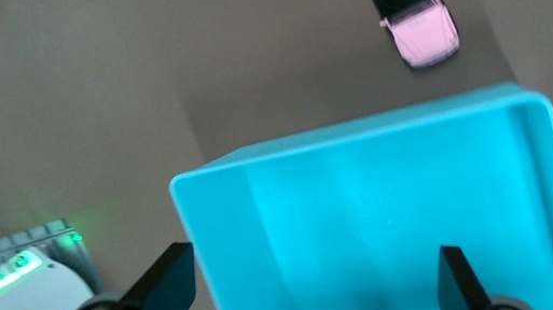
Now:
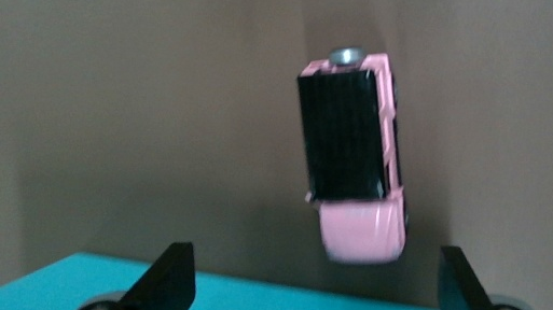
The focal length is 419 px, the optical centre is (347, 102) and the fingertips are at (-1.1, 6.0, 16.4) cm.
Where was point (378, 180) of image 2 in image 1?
out of view
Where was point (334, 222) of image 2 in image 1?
[404, 35]
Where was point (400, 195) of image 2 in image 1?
out of view
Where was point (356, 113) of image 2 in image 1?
out of view
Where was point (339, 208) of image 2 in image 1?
[403, 24]
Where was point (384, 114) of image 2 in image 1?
out of view
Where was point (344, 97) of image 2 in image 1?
out of view
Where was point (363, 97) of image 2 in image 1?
out of view
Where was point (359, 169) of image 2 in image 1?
out of view
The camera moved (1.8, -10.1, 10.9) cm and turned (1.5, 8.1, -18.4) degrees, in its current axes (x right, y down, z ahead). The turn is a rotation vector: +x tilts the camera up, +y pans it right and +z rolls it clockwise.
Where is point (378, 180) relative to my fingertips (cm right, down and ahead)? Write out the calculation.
In image 1: out of view, so can't triangulate
Depth by eye ≈ 20.6 cm
Right of the camera = (x - centre x) × depth / focal length = (378 - 347) × 20.6 / 419 = 1.5 cm
Down from the camera = (y - centre y) × depth / focal length = (180 - 102) × 20.6 / 419 = 3.8 cm
From the fingertips = (right, down, depth) - fingertips = (1.5, 3.8, 20.6) - (-1.1, 6.0, 16.4) = (2.6, -2.2, 4.2) cm
Is that point where the fingertips would close? no
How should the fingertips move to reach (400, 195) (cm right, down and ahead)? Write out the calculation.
In image 1: out of view, so can't triangulate
Depth by eye ≈ 22.0 cm
Right of the camera = (x - centre x) × depth / focal length = (400 - 347) × 22.0 / 419 = 2.8 cm
Down from the camera = (y - centre y) × depth / focal length = (195 - 102) × 22.0 / 419 = 4.9 cm
From the fingertips = (right, down, depth) - fingertips = (2.8, 4.9, 22.0) - (-1.1, 6.0, 16.4) = (3.9, -1.1, 5.6) cm
Is that point where the fingertips would close? no
